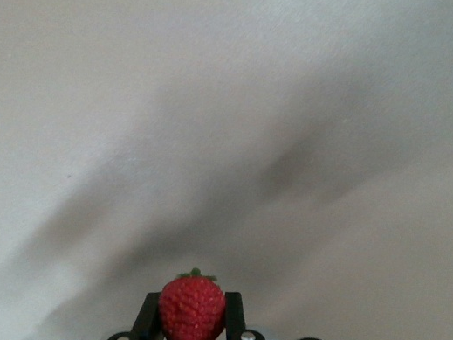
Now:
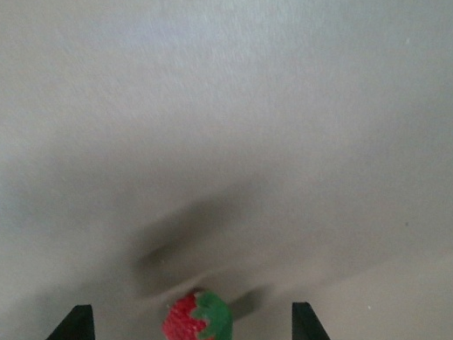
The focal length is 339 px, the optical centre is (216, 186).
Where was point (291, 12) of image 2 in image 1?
out of view
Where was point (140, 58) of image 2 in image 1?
out of view
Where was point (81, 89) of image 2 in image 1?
out of view
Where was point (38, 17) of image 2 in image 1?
out of view
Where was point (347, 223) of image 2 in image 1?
out of view
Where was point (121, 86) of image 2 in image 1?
out of view
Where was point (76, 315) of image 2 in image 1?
on the gripper
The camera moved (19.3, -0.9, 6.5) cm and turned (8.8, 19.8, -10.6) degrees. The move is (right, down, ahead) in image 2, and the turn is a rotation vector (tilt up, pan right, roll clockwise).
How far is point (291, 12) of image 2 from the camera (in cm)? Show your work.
Match in image 1: out of view, so can't triangulate
Estimated depth ≈ 15.4 cm
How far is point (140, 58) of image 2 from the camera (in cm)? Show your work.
Match in image 1: out of view, so can't triangulate
Estimated depth ≈ 15.2 cm
